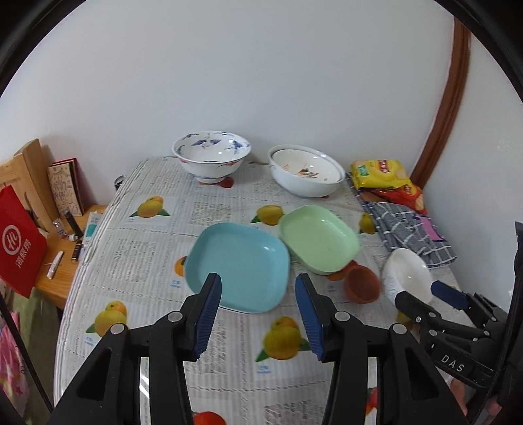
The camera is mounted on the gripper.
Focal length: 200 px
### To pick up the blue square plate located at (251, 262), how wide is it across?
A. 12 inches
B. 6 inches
B

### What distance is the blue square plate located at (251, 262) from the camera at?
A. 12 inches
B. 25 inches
A

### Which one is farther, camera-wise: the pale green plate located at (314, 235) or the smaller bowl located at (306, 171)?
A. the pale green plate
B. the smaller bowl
B

